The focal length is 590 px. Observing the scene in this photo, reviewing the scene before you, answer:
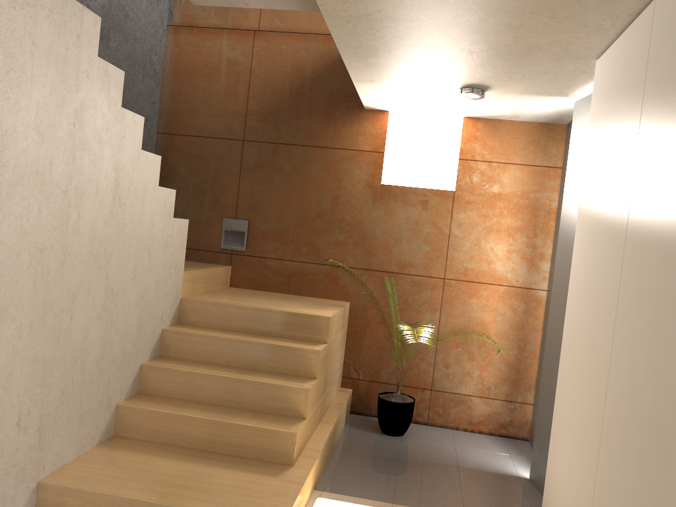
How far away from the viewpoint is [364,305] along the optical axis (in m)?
4.85

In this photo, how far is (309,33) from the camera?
4884mm

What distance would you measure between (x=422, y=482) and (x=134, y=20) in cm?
396

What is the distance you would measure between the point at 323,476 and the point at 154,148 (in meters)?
3.14

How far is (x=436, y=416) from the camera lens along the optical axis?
478cm

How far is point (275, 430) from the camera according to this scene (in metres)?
3.17

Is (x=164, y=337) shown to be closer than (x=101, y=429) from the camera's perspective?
No

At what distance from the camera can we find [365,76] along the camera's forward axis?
12.6 ft

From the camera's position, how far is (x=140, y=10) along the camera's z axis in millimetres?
4619

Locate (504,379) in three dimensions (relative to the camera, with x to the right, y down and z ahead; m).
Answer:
(1.33, 1.01, 4.69)

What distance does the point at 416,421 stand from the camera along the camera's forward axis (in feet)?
15.8

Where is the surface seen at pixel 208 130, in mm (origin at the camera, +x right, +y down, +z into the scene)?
(-1114, -1058, 5029)

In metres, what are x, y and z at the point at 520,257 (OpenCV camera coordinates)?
(1.45, 0.03, 4.66)

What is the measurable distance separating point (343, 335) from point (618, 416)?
274cm

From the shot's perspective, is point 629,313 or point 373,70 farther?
point 373,70

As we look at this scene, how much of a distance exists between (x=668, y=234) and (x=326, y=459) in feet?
8.37

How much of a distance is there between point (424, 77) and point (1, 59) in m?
2.41

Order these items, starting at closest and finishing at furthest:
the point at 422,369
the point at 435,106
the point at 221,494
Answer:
the point at 221,494
the point at 435,106
the point at 422,369

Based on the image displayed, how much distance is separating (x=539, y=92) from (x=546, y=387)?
1.90 meters

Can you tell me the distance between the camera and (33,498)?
8.71 ft

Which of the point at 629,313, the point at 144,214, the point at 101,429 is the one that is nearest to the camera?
the point at 629,313

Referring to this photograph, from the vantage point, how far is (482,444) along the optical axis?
4.47 meters
